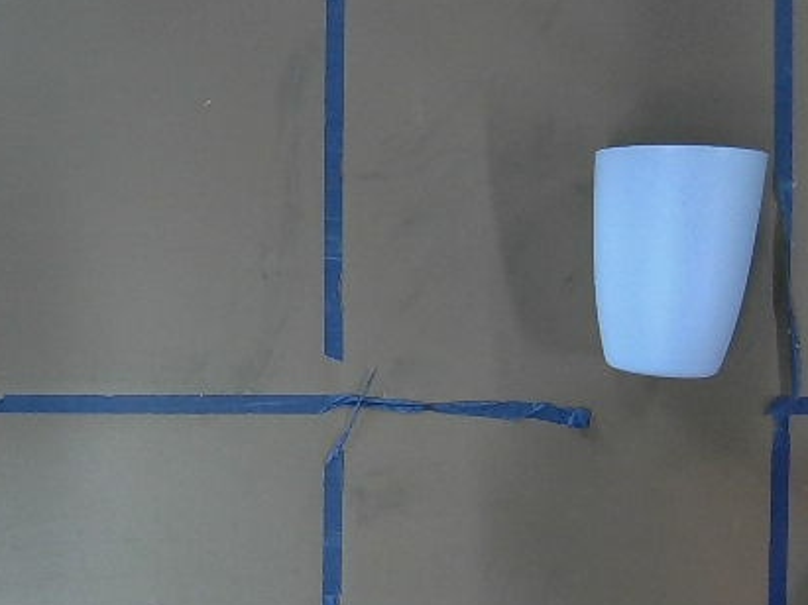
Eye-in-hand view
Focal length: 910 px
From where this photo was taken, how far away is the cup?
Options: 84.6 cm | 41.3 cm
41.3 cm
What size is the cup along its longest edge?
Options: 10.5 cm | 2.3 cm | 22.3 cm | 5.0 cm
10.5 cm
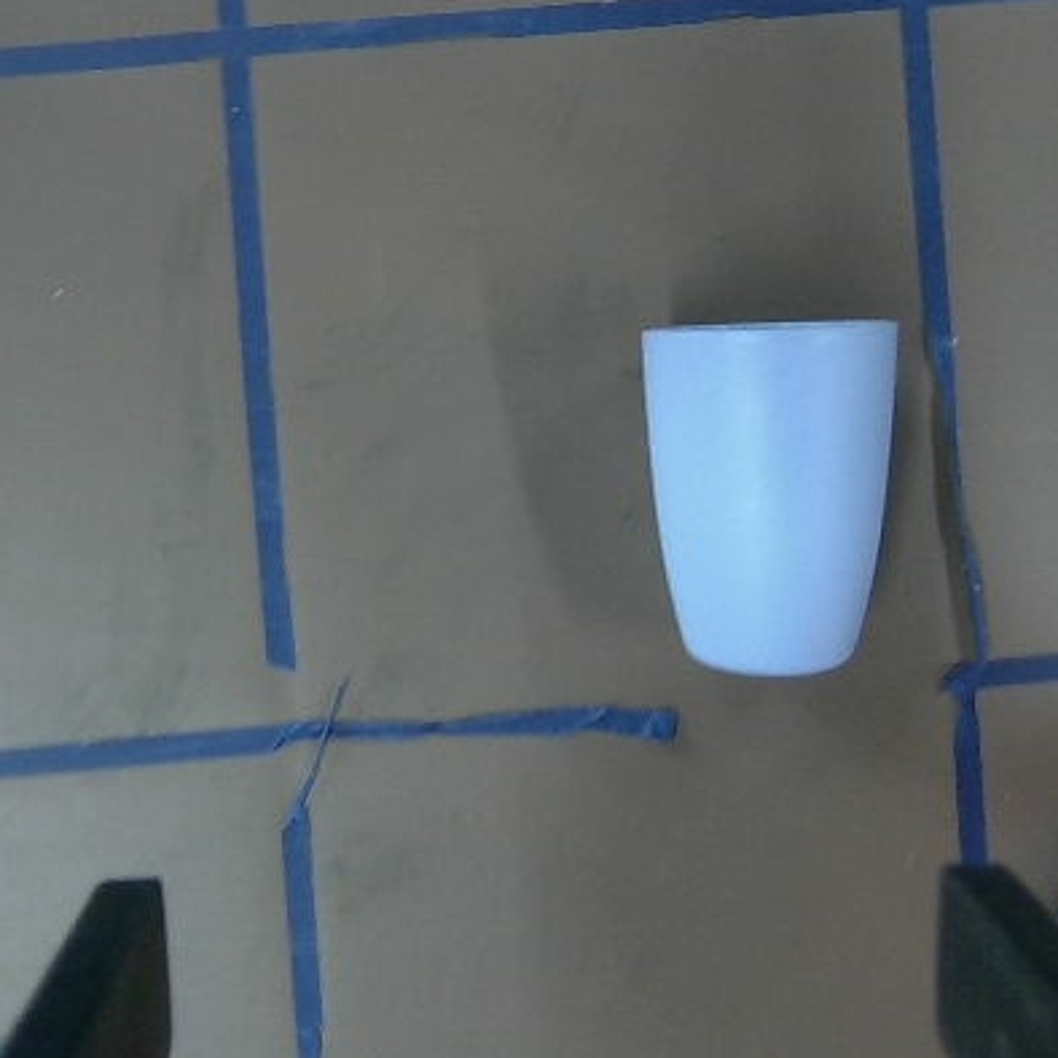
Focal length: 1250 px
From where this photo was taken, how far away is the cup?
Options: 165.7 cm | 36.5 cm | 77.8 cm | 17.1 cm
36.5 cm
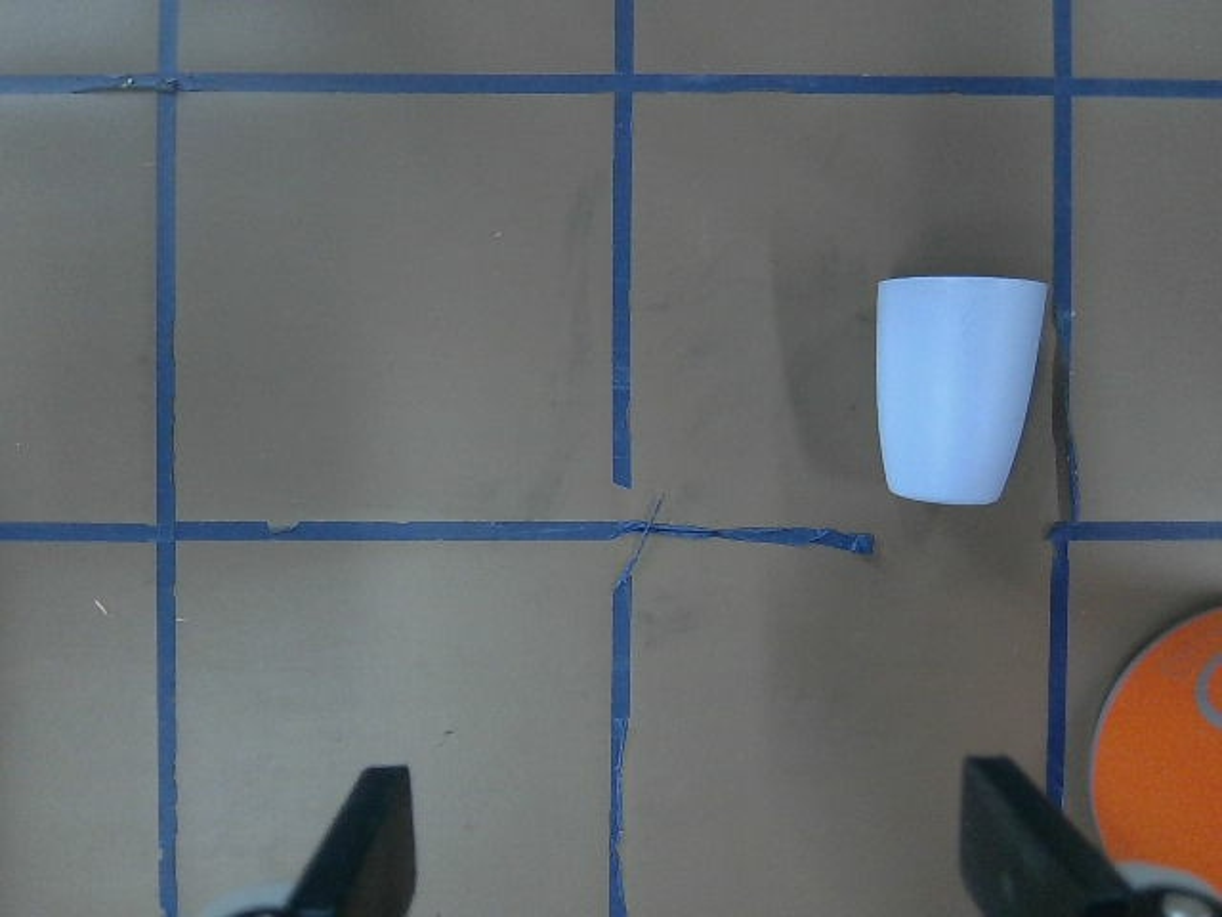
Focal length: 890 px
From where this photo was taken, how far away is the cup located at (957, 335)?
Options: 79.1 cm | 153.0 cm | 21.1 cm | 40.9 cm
40.9 cm
